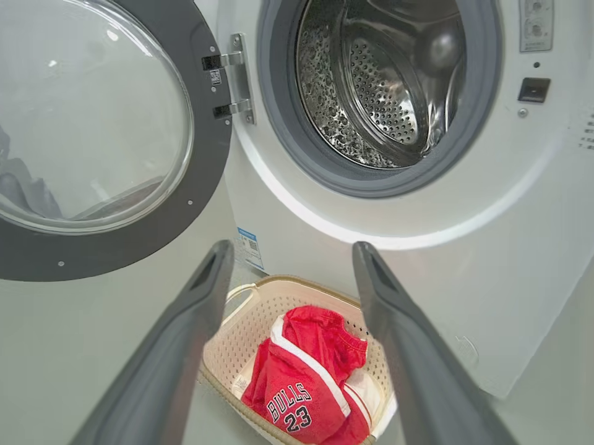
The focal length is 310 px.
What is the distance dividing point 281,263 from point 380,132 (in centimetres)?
38.8

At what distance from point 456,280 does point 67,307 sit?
0.829 metres

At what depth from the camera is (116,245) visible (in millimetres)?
428

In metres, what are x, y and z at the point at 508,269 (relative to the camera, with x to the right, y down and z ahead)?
(0.235, 0.052, 0.350)

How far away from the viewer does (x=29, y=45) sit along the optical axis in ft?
0.912

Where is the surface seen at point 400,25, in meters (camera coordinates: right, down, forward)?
(0.206, -0.394, 0.610)

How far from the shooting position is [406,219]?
423 millimetres

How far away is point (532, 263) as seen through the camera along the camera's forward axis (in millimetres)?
332

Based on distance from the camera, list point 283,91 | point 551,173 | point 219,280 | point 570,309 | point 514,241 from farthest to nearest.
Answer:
point 570,309 → point 283,91 → point 514,241 → point 551,173 → point 219,280

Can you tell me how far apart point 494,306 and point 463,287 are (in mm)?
39

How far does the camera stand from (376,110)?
71.1 centimetres

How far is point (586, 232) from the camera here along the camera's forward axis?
0.287 meters

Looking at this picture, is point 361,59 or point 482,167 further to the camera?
point 361,59

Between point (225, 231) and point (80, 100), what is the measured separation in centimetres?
61.8

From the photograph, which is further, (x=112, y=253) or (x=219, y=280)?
(x=112, y=253)

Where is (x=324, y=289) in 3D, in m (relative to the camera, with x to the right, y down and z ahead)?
(0.045, 0.112, 0.512)

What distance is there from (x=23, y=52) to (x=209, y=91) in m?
0.220

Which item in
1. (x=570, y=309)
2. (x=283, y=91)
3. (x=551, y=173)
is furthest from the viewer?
(x=570, y=309)

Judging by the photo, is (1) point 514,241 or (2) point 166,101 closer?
(1) point 514,241

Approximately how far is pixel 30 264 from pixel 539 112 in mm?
580

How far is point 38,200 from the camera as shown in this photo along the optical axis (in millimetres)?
325

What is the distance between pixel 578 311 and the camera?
616 millimetres

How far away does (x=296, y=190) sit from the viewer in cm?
53.2
